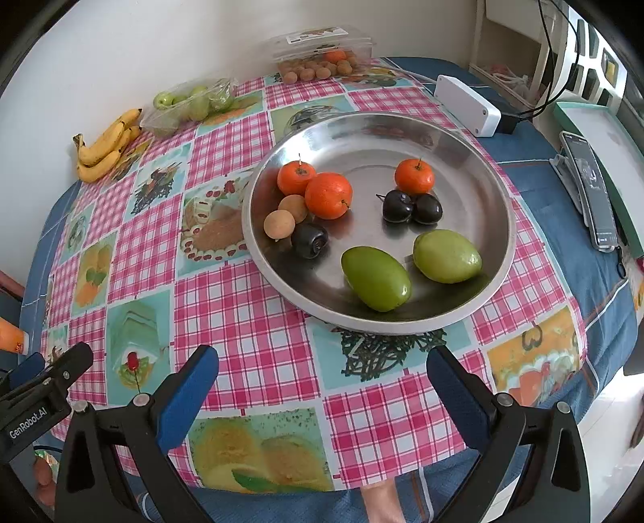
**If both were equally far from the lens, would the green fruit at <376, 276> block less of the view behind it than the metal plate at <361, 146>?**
Yes.

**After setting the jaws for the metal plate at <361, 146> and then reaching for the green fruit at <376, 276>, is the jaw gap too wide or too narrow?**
Too wide.

